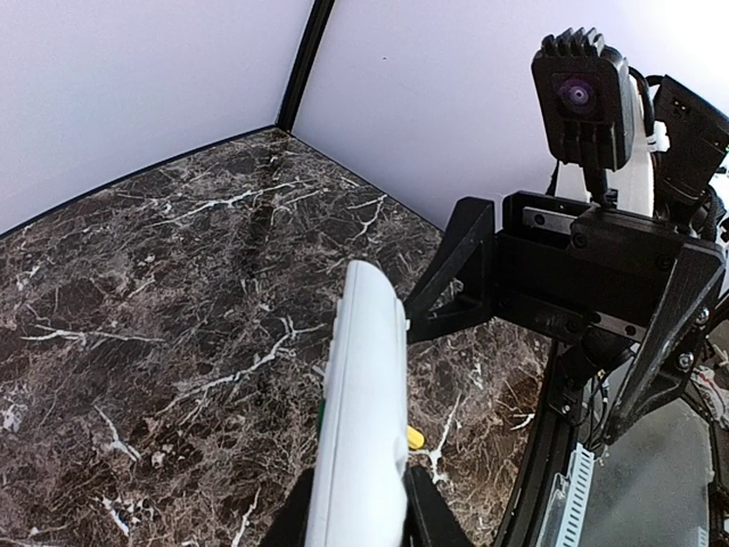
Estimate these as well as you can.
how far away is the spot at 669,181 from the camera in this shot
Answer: 0.165 m.
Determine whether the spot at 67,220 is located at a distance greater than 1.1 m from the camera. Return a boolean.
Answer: False
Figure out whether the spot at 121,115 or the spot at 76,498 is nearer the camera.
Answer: The spot at 76,498.
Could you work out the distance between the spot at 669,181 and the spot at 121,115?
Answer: 0.648 m.
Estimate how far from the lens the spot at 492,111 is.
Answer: 0.645 m.
